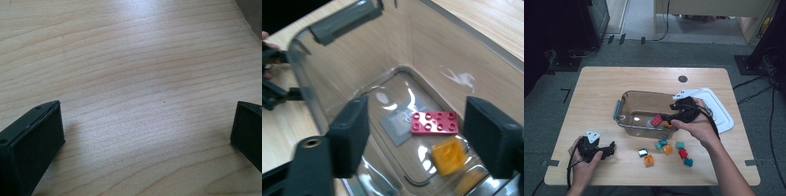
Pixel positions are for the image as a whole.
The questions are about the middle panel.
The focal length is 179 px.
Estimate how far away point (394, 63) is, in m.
0.320
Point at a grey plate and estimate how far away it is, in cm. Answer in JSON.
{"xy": [400, 126], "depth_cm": 26.3}
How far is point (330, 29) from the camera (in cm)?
21.4
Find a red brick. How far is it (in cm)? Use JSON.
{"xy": [434, 122], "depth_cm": 24.5}
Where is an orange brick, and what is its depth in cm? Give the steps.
Location: (449, 155)
Edges: (433, 163), (464, 149)
Size in the image = √((464 - 433)² + (163 - 149)²) = 34 px
Real size ≈ 4.4 cm
Depth = focal length × real size / size in the image = 179 × 4.4 / 34 = 23.2 cm
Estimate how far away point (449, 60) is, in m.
0.228
